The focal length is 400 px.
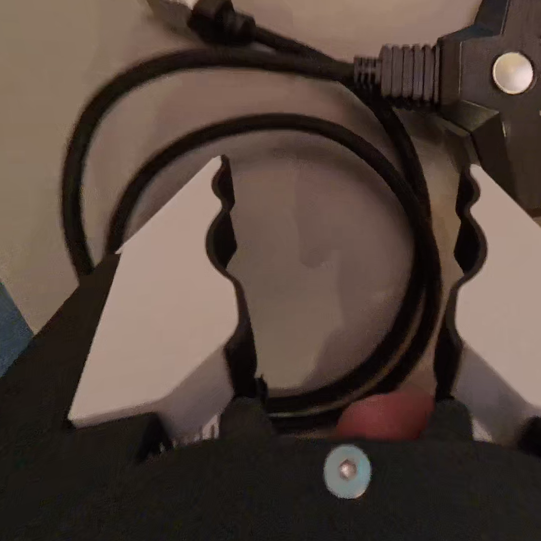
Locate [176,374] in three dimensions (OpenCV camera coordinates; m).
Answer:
(-0.014, 0.016, 0.073)

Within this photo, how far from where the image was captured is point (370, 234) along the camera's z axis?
0.167m

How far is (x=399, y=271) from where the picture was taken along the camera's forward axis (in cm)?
16.6

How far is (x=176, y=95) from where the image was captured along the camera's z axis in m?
0.183

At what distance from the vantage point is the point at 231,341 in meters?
0.076

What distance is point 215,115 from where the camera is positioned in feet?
0.586

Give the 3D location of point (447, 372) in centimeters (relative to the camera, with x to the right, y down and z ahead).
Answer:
(3.5, 1.9, 7.5)

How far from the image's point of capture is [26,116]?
207mm

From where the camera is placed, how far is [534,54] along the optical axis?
0.369ft

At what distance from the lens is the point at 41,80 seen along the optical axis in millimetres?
202

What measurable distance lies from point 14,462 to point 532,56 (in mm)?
165

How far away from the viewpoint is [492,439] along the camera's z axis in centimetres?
6.9

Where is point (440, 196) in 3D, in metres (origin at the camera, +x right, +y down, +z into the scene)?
(0.073, -0.032, 0.154)
